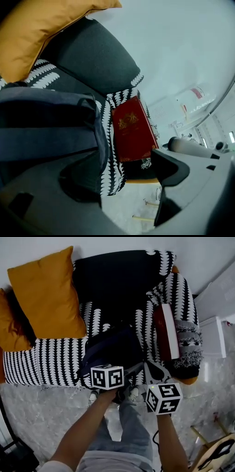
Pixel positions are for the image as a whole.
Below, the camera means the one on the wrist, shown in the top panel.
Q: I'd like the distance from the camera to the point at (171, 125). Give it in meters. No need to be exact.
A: 0.63
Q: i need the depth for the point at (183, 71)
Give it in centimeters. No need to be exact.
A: 41
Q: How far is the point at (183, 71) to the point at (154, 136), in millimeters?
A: 741
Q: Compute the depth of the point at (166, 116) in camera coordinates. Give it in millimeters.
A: 626
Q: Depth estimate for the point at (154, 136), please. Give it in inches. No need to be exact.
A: 9
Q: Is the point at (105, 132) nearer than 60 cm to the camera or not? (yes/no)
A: Yes
